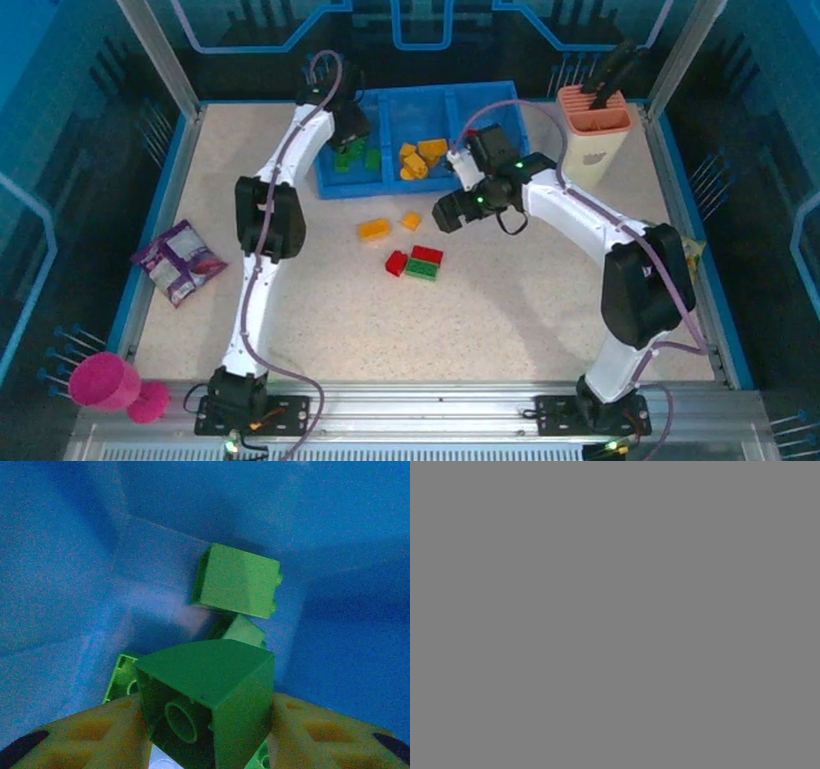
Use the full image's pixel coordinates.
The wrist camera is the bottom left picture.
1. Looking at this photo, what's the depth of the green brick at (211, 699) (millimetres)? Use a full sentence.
Looking through the camera, the green brick at (211, 699) is about 57 millimetres away.
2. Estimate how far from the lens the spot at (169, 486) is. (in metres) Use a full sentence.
Measured from the camera, the spot at (169, 486) is 0.106 metres away.
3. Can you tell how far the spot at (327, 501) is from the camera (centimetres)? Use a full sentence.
Along the camera's viewing axis, the spot at (327, 501) is 8.6 centimetres out.
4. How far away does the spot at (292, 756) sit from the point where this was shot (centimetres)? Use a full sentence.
From the viewpoint of this photo, the spot at (292, 756) is 6.4 centimetres away.
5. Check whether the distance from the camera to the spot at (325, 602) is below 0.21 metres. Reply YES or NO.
YES
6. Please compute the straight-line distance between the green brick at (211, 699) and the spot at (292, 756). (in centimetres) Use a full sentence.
The direct distance between the green brick at (211, 699) and the spot at (292, 756) works out to 2.8 centimetres.
